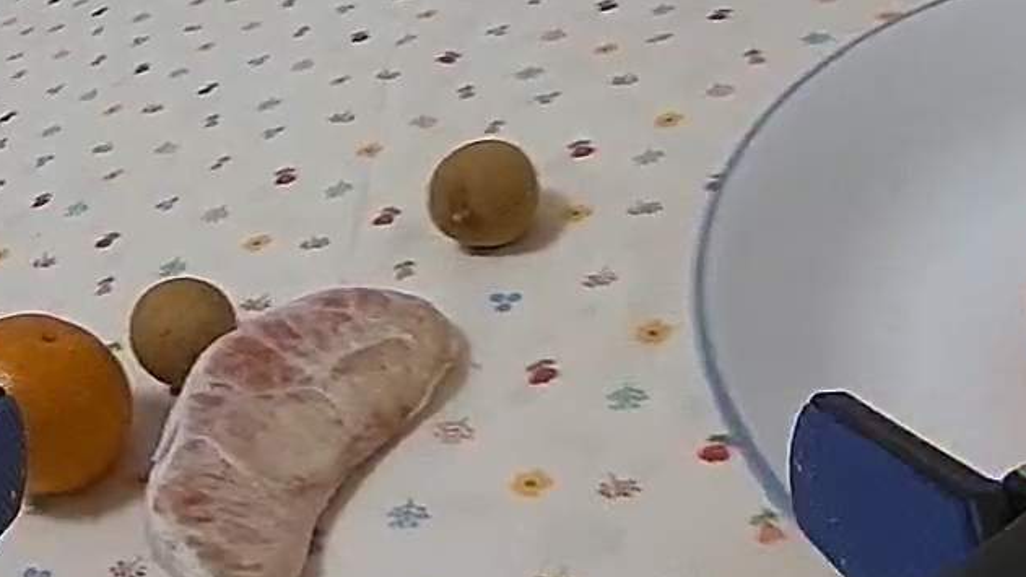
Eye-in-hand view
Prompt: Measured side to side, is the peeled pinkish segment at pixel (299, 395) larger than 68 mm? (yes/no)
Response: no

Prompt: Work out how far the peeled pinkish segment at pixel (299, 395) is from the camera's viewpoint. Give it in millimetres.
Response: ~249 mm

